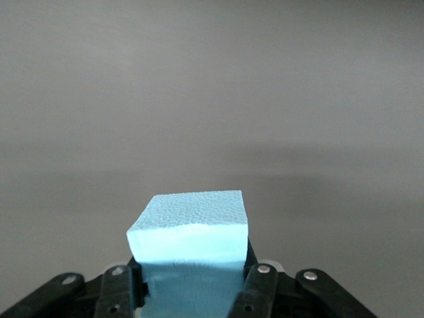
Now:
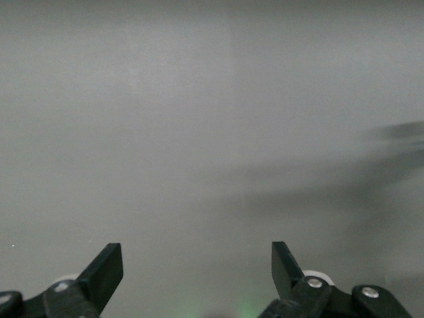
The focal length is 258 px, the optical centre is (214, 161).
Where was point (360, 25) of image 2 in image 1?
[283, 22]
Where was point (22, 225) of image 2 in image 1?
out of view
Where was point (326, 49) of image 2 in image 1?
[231, 49]
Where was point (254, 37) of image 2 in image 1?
[128, 17]
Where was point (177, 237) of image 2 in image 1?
[21, 269]
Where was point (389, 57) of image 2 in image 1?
[319, 75]
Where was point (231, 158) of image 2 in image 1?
[91, 180]
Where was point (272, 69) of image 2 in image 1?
[152, 67]
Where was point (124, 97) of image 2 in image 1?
out of view
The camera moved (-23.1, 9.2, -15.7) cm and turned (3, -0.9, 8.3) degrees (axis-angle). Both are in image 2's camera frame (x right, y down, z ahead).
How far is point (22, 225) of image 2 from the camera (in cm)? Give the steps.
Match in image 1: out of view, so can't triangulate
Estimated depth ≈ 61.3 cm
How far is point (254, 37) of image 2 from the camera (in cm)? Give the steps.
Match in image 1: (128, 17)
Lens distortion: small
With the camera's turn undone = (128, 17) rotated by (-3, 0.9, -8.3) degrees = (116, 48)
Disparity in x = 116 - 254 = -138 px
Pixels from centre = 116 - 214 = -98 px
Depth = (focal length * move right - pixels from centre * move ahead) / disparity = (258 * (-23.1) - (-98) * (-15.7)) / (-138) = (-5959.8 - 1538.6) / (-138) = -7498.4 / (-138) = 54.3 cm
